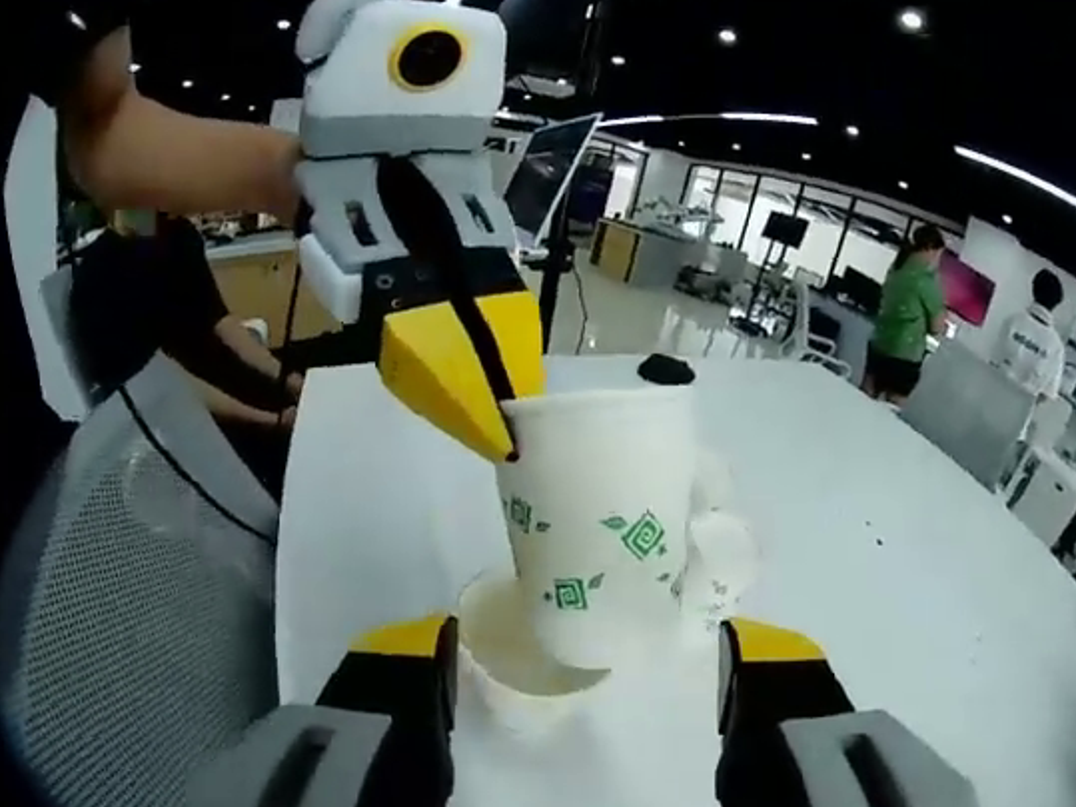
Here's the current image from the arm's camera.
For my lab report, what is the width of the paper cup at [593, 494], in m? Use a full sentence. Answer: The paper cup at [593, 494] is roughly 0.052 m across.
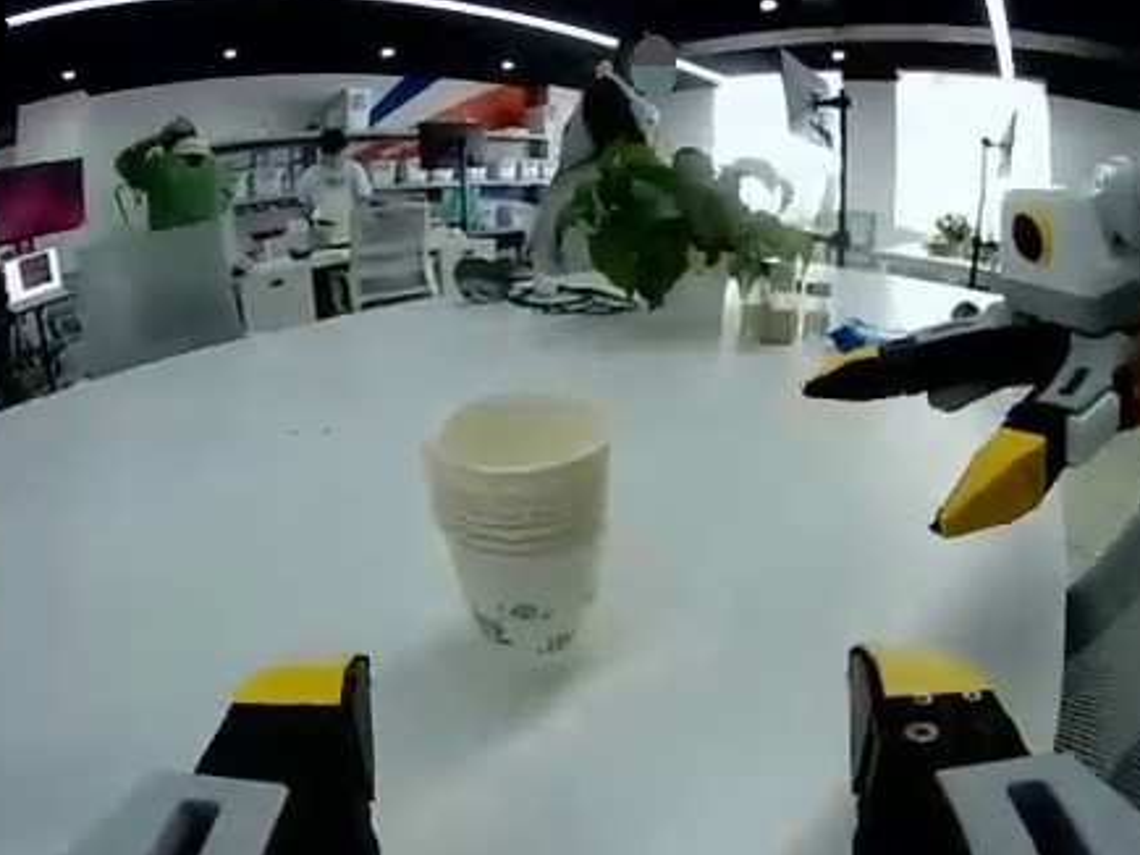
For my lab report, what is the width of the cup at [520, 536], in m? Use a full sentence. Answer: The cup at [520, 536] is roughly 0.064 m across.
